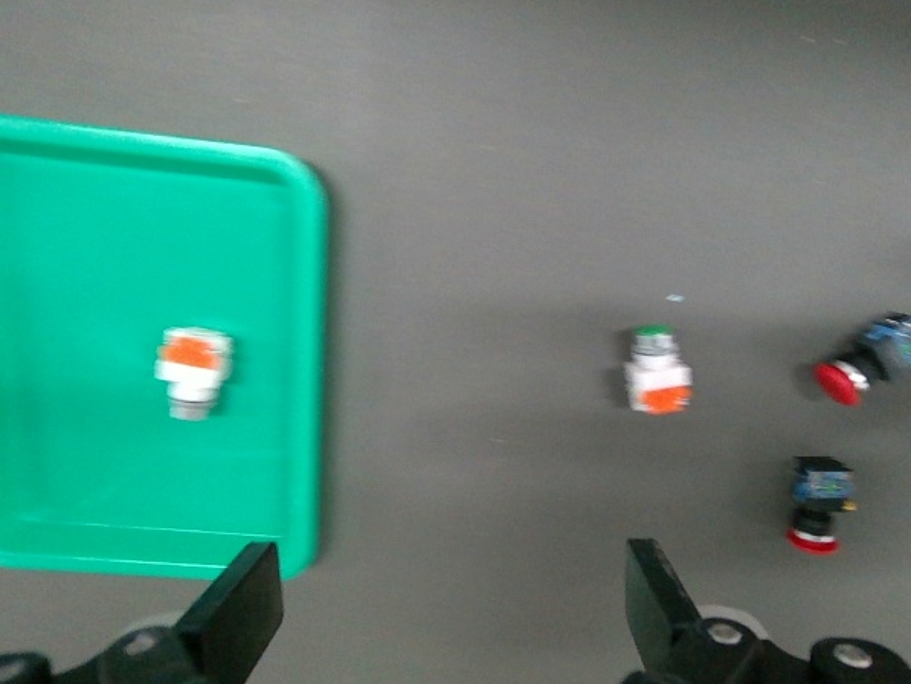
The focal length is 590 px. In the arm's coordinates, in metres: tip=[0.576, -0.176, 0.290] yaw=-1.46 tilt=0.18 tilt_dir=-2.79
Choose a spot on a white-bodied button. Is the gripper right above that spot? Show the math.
White-bodied button: pixel (193, 371)
Going straight down, the gripper lands at: (462, 338)
Offset right in the image ≈ -0.190 m
Offset up in the image ≈ -0.010 m
Image right, in the arm's axes = (cos(yaw), sin(yaw)) = (cos(-1.46), sin(-1.46)) = (0.111, -0.994)
Image up, in the arm's axes = (-sin(yaw), cos(yaw)) = (0.994, 0.111)
Move = offset right · image right + offset up · image up = -0.190 · (0.111, -0.994) + (-0.010) · (0.994, 0.111) = (-0.031, 0.188) m
Target = tip + move = (0.576, -0.176) + (-0.031, 0.188) = (0.545, 0.012) m
Length of the move = √((-0.031)² + 0.188²) = 0.191 m
Lined up (within 0.02 m)? 0.191 ≥ 0.02, so no
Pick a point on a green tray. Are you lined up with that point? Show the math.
Green tray: pixel (298, 365)
Going straight down, the gripper lands at: (462, 338)
Offset right in the image ≈ -0.117 m
Offset up in the image ≈ -0.009 m
Image right, in the arm's axes = (cos(yaw), sin(yaw)) = (cos(-1.46), sin(-1.46)) = (0.111, -0.994)
Image up, in the arm's axes = (-sin(yaw), cos(yaw)) = (0.994, 0.111)
Move = offset right · image right + offset up · image up = -0.117 · (0.111, -0.994) + (-0.009) · (0.994, 0.111) = (-0.022, 0.115) m
Target = tip + move = (0.576, -0.176) + (-0.022, 0.115) = (0.554, -0.061) m
Length of the move = √((-0.022)² + 0.115²) = 0.117 m
Lined up (within 0.02 m)? 0.117 ≥ 0.02, so no
